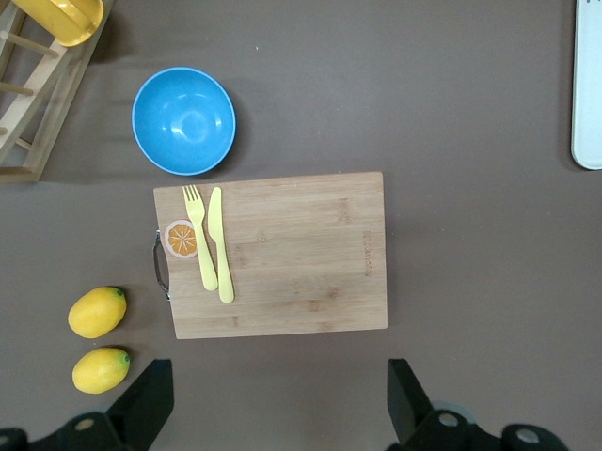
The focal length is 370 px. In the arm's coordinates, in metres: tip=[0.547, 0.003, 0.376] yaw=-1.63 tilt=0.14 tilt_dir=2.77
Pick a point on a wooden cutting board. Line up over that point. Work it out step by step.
Wooden cutting board: pixel (306, 235)
Where the gripper would land: (307, 216)
Error right in the image ≈ -0.002 m
Error up in the image ≈ -0.028 m
Image right, in the arm's axes = (cos(yaw), sin(yaw)) = (cos(-1.63), sin(-1.63)) = (-0.059, -0.998)
Image up, in the arm's axes = (-sin(yaw), cos(yaw)) = (0.998, -0.059)
Move = error right × image right + error up × image up = -0.002 × (-0.059, -0.998) + (-0.028) × (0.998, -0.059) = (-0.028, 0.004) m
Goal = tip + move = (0.547, 0.003) + (-0.028, 0.004) = (0.519, 0.007) m
Length of the move = √((-0.028)² + 0.004²) = 0.028 m
Lined up before moving (within 0.02 m)? 0.028 ≥ 0.02, so no
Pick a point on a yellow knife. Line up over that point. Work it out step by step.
Yellow knife: pixel (213, 216)
Where the gripper would land: (307, 216)
Error right in the image ≈ -0.134 m
Error up in the image ≈ 0.001 m
Image right, in the arm's axes = (cos(yaw), sin(yaw)) = (cos(-1.63), sin(-1.63)) = (-0.059, -0.998)
Image up, in the arm's axes = (-sin(yaw), cos(yaw)) = (0.998, -0.059)
Move = error right × image right + error up × image up = -0.134 × (-0.059, -0.998) + 0.001 × (0.998, -0.059) = (0.009, 0.134) m
Goal = tip + move = (0.547, 0.003) + (0.009, 0.134) = (0.556, 0.137) m
Length of the move = √(0.009² + 0.134²) = 0.134 m
Lined up before moving (within 0.02 m)? 0.134 ≥ 0.02, so no
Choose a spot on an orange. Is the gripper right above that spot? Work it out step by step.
Orange: pixel (181, 240)
Where the gripper would land: (307, 216)
Error right in the image ≈ -0.185 m
Error up in the image ≈ -0.032 m
Image right, in the arm's axes = (cos(yaw), sin(yaw)) = (cos(-1.63), sin(-1.63)) = (-0.059, -0.998)
Image up, in the arm's axes = (-sin(yaw), cos(yaw)) = (0.998, -0.059)
Move = error right × image right + error up × image up = -0.185 × (-0.059, -0.998) + (-0.032) × (0.998, -0.059) = (-0.021, 0.187) m
Goal = tip + move = (0.547, 0.003) + (-0.021, 0.187) = (0.526, 0.190) m
Length of the move = √((-0.021)² + 0.187²) = 0.188 m
Lined up (within 0.02 m)? 0.188 ≥ 0.02, so no
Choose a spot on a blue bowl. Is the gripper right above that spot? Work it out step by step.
Blue bowl: pixel (182, 112)
Where the gripper would land: (307, 216)
Error right in the image ≈ -0.168 m
Error up in the image ≈ 0.146 m
Image right, in the arm's axes = (cos(yaw), sin(yaw)) = (cos(-1.63), sin(-1.63)) = (-0.059, -0.998)
Image up, in the arm's axes = (-sin(yaw), cos(yaw)) = (0.998, -0.059)
Move = error right × image right + error up × image up = -0.168 × (-0.059, -0.998) + 0.146 × (0.998, -0.059) = (0.156, 0.159) m
Goal = tip + move = (0.547, 0.003) + (0.156, 0.159) = (0.703, 0.162) m
Length of the move = √(0.156² + 0.159²) = 0.223 m
Lined up (within 0.02 m)? 0.223 ≥ 0.02, so no
